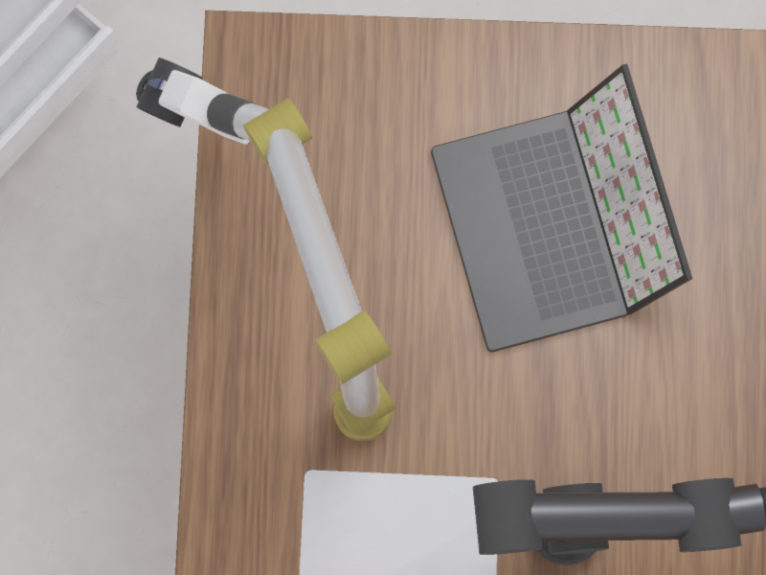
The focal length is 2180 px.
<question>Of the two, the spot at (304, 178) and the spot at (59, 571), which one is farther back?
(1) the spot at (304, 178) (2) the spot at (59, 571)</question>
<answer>(2)</answer>
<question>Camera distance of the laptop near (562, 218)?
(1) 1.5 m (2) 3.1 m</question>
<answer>(2)</answer>
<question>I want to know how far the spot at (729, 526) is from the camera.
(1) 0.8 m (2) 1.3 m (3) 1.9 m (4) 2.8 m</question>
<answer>(4)</answer>
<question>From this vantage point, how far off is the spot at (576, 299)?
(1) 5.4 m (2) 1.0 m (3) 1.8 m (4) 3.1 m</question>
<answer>(4)</answer>
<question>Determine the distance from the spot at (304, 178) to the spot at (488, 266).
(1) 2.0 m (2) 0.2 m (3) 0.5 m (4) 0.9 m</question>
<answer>(3)</answer>
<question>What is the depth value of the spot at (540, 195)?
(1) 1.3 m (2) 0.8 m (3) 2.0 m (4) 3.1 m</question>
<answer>(4)</answer>
